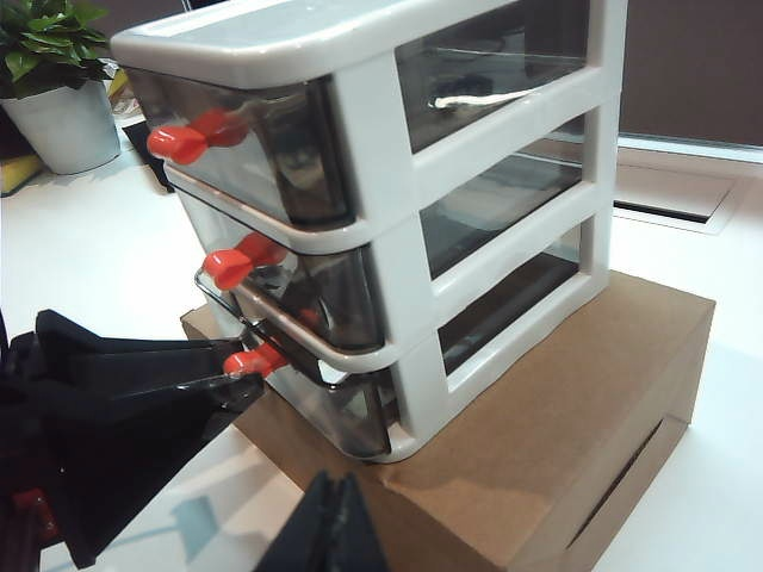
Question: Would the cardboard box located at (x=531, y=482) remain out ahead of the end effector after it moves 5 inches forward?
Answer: no

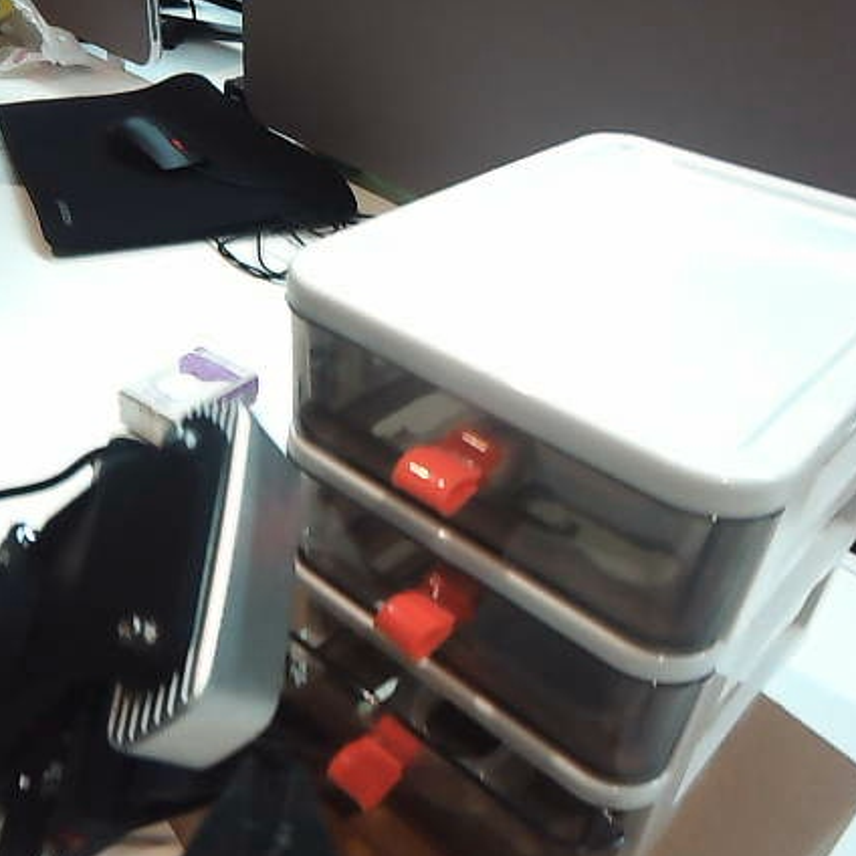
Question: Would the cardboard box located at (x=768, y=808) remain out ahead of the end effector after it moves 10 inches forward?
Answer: no

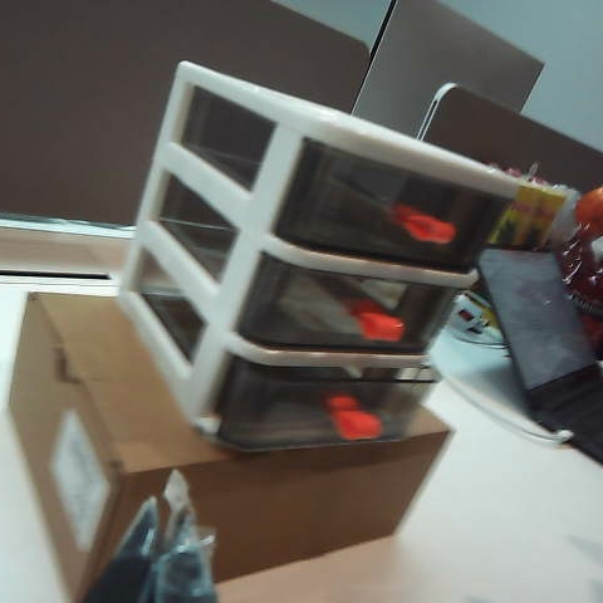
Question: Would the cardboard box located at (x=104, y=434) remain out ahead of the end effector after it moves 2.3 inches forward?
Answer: yes

